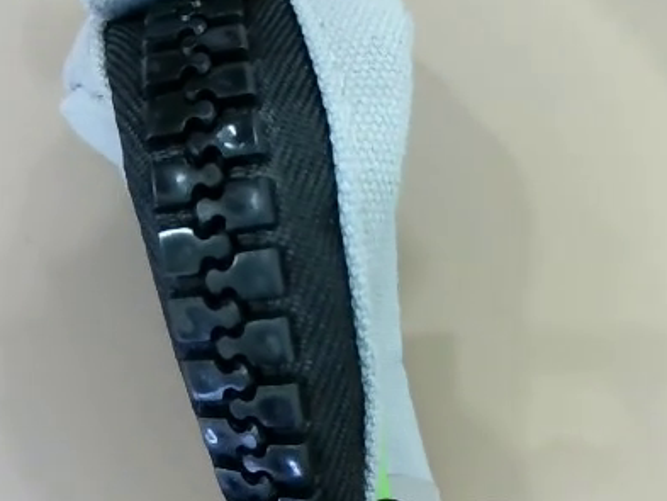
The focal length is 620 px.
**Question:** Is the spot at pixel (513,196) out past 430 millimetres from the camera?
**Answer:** No

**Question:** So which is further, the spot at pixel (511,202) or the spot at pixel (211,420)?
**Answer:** The spot at pixel (511,202)

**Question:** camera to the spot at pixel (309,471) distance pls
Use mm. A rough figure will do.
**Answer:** 72 millimetres

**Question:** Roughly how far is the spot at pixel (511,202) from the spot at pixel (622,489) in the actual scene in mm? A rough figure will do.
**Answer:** 133 millimetres

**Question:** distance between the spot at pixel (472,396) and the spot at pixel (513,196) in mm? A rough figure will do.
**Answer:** 65 millimetres

